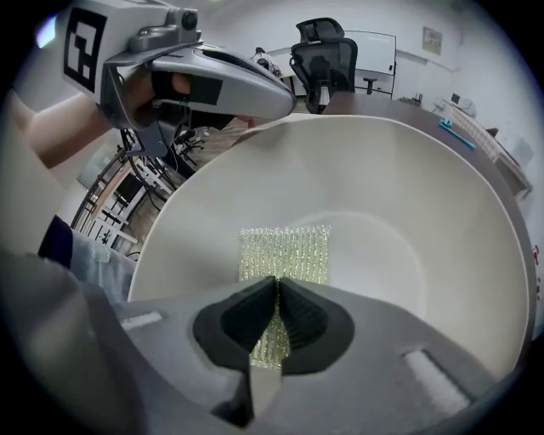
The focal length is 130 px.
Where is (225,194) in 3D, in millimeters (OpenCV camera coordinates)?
(-46, -20, 119)

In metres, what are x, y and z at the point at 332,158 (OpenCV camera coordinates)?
(0.064, -0.061, 0.126)

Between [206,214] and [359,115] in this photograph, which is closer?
[206,214]

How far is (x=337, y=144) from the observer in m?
0.117

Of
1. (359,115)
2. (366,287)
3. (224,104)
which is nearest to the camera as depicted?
(224,104)

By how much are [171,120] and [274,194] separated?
0.128 meters

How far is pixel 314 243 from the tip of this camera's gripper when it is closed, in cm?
5.4

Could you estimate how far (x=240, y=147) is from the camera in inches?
4.40

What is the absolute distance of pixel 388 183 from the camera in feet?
0.378

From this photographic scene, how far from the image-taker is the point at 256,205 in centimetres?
13.4

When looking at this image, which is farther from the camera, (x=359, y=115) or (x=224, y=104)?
(x=359, y=115)

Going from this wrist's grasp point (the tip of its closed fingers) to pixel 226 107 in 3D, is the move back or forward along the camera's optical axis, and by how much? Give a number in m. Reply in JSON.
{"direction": "back", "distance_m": 0.035}

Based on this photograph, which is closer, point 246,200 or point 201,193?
point 201,193

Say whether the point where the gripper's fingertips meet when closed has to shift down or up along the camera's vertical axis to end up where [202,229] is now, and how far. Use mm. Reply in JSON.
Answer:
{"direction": "up", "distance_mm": 39}

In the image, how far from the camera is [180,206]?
0.097 m

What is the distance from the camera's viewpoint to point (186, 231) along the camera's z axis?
0.325 feet

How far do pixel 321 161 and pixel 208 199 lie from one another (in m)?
0.122

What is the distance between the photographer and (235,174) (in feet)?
0.388

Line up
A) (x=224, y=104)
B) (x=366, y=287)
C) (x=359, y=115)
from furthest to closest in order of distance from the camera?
1. (x=359, y=115)
2. (x=366, y=287)
3. (x=224, y=104)

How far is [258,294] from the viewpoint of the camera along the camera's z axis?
0.256 feet

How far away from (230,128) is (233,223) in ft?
11.196

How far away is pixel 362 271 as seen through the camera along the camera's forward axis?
109mm

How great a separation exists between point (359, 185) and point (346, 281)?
0.106 meters

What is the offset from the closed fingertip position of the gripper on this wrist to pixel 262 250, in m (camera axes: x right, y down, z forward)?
(-0.004, -0.017, 0.019)

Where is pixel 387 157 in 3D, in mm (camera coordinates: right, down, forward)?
(122, -61, 105)

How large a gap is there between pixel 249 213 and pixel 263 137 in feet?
0.256

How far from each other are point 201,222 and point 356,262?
0.513 ft
